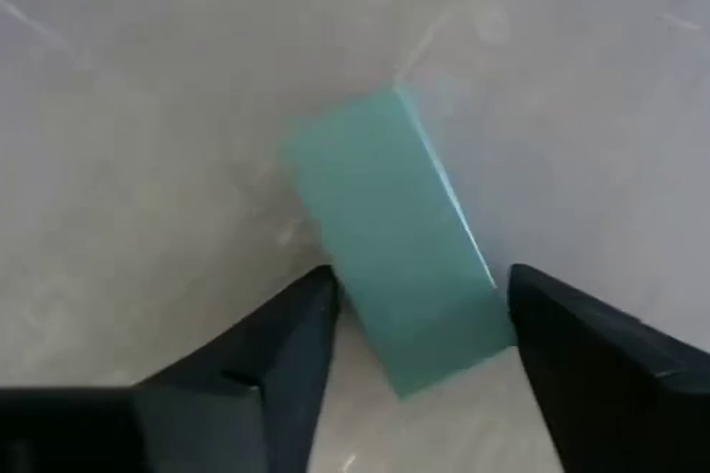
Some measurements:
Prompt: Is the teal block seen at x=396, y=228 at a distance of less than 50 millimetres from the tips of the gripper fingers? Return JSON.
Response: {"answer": true}

